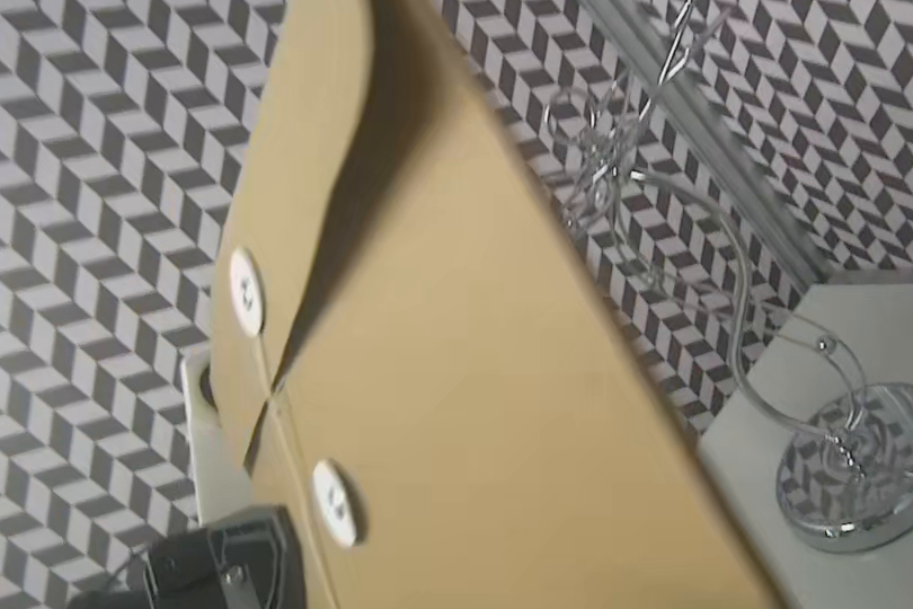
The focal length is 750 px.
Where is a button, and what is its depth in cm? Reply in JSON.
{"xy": [330, 491], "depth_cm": 20.2}
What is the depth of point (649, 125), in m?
0.774
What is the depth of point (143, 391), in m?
0.637
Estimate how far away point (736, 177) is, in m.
0.801
